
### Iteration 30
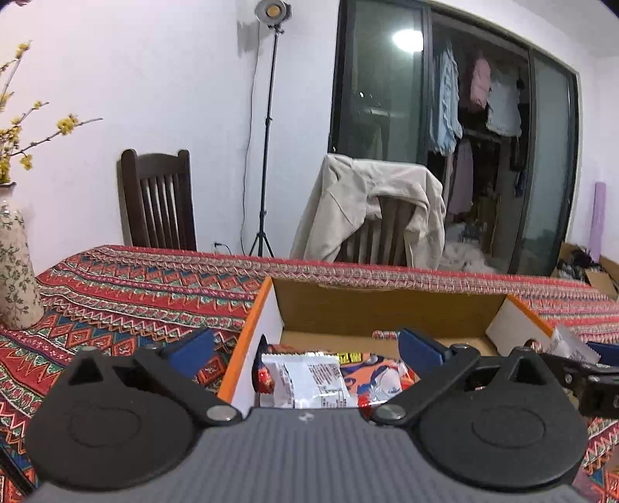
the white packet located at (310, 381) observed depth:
18.2 cm
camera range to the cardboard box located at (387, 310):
33.7 cm

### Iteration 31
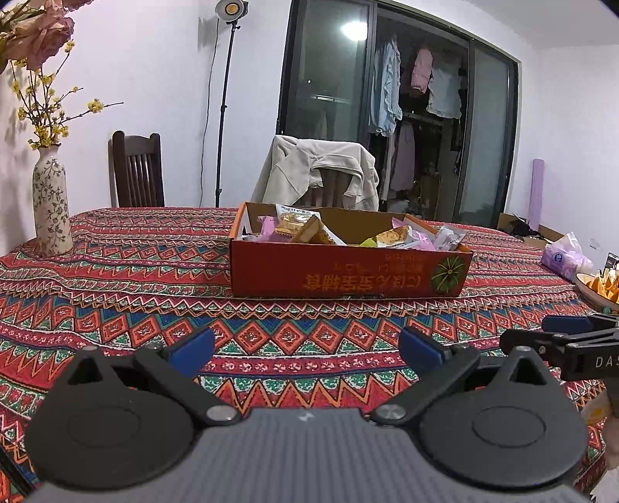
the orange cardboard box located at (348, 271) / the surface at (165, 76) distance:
129.4 cm
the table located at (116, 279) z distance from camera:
32.9 cm
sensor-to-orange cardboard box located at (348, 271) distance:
33.9 cm
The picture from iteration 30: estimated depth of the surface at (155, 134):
76.3 cm
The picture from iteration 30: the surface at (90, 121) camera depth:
46.4 cm
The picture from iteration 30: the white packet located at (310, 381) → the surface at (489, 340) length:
29.8 cm
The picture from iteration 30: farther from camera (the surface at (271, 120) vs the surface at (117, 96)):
The surface at (271, 120)
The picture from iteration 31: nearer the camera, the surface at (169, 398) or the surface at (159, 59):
The surface at (169, 398)
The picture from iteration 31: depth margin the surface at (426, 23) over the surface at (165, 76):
76.0 cm
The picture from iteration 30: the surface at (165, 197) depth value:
85.3 cm
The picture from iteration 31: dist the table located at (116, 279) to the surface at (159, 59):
112.3 cm
